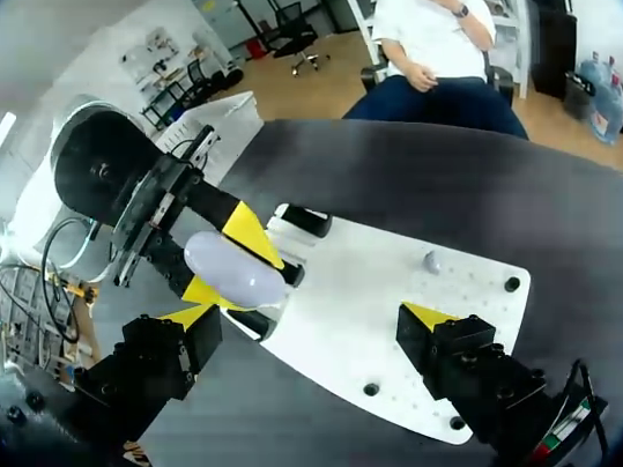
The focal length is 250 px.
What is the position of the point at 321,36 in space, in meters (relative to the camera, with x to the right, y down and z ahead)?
(0.150, -3.186, 3.021)

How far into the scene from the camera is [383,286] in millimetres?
211

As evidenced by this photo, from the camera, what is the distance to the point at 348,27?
269.6 centimetres

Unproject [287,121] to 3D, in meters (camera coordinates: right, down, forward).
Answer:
(-0.048, -0.218, 0.443)

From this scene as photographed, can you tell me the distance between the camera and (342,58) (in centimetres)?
229.0

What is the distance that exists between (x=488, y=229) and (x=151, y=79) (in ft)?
16.212

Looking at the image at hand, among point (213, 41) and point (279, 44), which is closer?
point (279, 44)

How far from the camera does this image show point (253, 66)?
3.642 meters

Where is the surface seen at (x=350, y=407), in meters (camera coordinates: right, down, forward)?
(0.033, 0.152, 0.172)

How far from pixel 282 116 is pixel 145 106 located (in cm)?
306.7

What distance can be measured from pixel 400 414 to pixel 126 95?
4.814m

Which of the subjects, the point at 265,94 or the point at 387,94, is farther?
the point at 265,94

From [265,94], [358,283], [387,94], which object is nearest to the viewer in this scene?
[358,283]

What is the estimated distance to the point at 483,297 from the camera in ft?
0.537

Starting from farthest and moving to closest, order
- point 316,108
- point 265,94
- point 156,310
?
point 265,94
point 316,108
point 156,310

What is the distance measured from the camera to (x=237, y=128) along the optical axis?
0.426 metres

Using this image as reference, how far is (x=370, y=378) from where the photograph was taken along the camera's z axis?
17.5 centimetres

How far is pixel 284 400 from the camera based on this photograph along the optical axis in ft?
0.647

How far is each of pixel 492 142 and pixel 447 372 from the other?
0.963 ft

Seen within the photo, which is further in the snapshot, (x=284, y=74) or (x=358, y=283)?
(x=284, y=74)

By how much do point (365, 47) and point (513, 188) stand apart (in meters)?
3.016

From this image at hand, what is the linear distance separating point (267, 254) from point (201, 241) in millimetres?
37

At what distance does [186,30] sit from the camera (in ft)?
10.053
